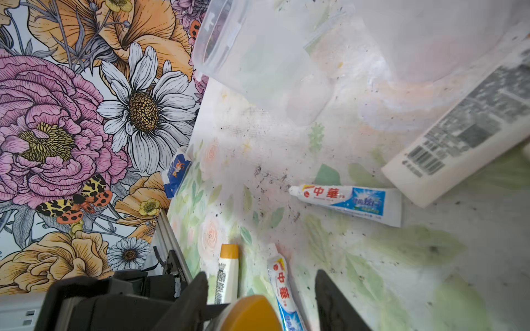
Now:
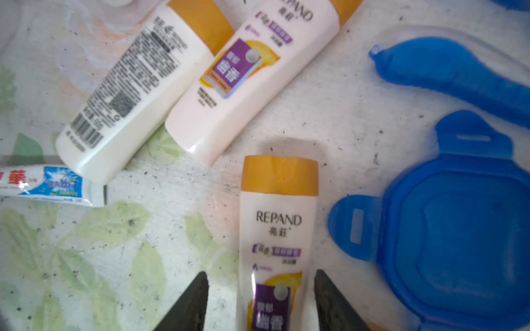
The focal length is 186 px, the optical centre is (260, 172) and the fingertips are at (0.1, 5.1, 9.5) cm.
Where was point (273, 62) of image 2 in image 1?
out of view
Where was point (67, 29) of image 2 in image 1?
[369, 90]
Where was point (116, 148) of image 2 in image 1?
[453, 175]
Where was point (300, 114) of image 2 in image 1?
out of view
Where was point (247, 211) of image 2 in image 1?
out of view
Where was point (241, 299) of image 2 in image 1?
out of view
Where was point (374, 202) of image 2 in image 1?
out of view
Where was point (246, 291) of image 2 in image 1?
out of view
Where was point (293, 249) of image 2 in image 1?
out of view
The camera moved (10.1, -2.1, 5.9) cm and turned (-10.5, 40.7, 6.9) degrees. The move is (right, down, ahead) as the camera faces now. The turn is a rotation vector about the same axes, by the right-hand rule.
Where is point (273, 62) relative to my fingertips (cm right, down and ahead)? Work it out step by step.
Same point in image 1: out of view, so can't triangulate
Depth ≈ 9.6 cm
Right of the camera ≈ 0.7 cm
Down from the camera ≈ -5.4 cm
From the fingertips = (right, down, depth) - fingertips = (0.7, -5.4, 9.6) - (0.1, 5.1, 9.5) = (0.6, -10.5, 0.1) cm
Between the fingers? no
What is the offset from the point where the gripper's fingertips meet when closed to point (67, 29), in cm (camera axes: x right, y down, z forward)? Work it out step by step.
Same point in image 1: (369, 90)
Lens distortion: small
With the camera's turn undone = (369, 90) rotated by (10.5, -40.7, -6.9) degrees = (217, 53)
Parallax in x = 217 - 67 = 150 px
Pixels from centre = 217 - 260 = -43 px
Depth = (focal length · move right - pixels from centre · move ahead) / parallax = (186 · 10.1 - (-43) · 5.9) / 150 = (1878.6 - (-253.7)) / 150 = 2132.3 / 150 = 14.2 cm
Right of the camera ≈ -14.7 cm
Down from the camera ≈ -10.3 cm
From the fingertips = (right, down, depth) - fingertips = (-14.7, -10.3, 14.2) - (0.1, 5.1, 9.5) = (-14.8, -15.4, 4.7) cm
Between the fingers? no
